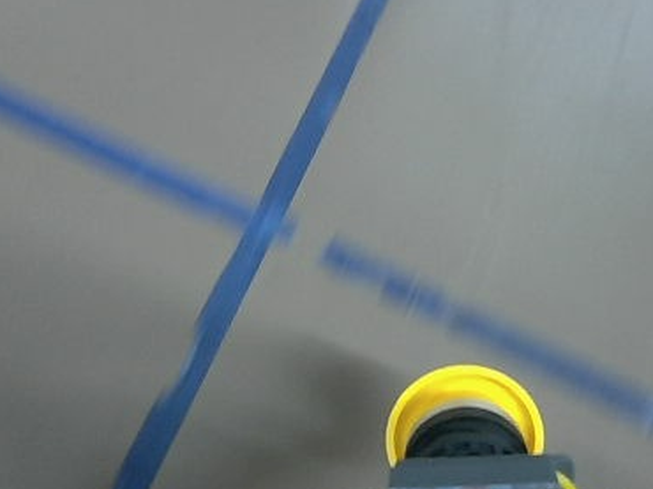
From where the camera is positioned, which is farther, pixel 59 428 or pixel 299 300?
pixel 299 300

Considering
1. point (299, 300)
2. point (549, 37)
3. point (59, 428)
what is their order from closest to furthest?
point (59, 428), point (299, 300), point (549, 37)

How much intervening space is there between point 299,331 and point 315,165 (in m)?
0.060

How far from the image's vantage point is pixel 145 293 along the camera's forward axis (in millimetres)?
270

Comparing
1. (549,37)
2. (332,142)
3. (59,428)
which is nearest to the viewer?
(59,428)

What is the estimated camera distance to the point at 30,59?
28.8 cm

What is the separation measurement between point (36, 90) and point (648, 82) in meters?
0.235

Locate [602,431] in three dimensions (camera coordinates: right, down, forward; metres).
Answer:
(0.097, 0.066, 0.281)

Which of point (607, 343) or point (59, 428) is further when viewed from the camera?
point (607, 343)

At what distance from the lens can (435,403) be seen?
0.201 meters

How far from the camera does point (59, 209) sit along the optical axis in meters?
0.274

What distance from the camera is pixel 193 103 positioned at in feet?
0.961

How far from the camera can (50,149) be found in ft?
0.917

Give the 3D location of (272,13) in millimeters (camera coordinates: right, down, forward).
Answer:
(-20, -86, 310)

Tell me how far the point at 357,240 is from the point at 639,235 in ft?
0.367

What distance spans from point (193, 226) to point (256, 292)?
3.0 centimetres

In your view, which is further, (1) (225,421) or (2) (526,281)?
(2) (526,281)

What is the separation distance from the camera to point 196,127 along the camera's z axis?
0.953 feet

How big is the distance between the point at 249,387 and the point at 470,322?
0.079 m

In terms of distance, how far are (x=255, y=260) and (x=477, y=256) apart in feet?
0.260

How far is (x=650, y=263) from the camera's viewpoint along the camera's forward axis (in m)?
0.306

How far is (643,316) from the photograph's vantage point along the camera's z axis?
0.978 feet

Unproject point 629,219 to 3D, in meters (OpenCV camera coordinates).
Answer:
(0.117, -0.010, 0.310)
